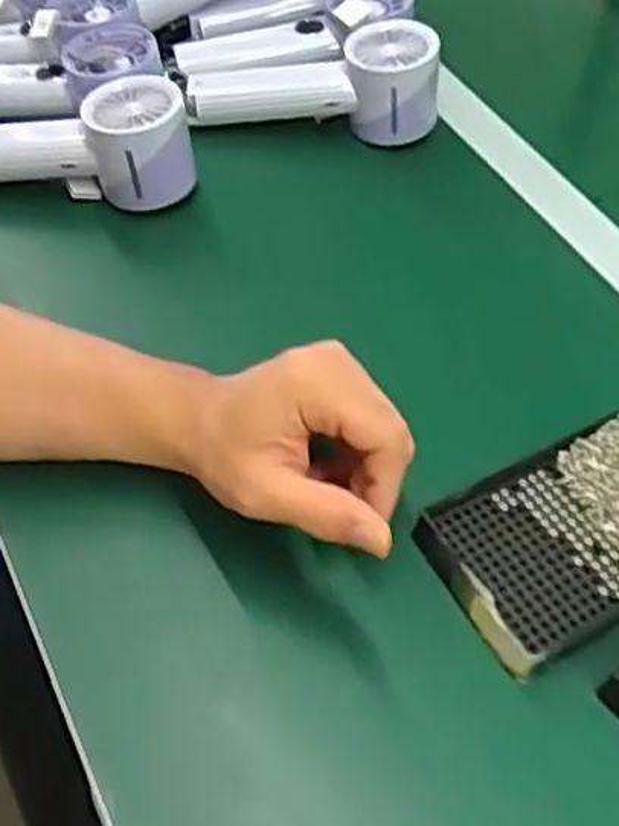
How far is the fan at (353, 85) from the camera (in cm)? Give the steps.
Edges: (184, 87), (438, 85)
True size ≈ 17.7 cm
Apparent size = sqrt((438 - 184)^2 + (87 - 85)^2) = 254 px
Focal length ≈ 950 px
Depth = focal length * true size / apparent size = 950 * 17.7 / 254 = 66.2 cm
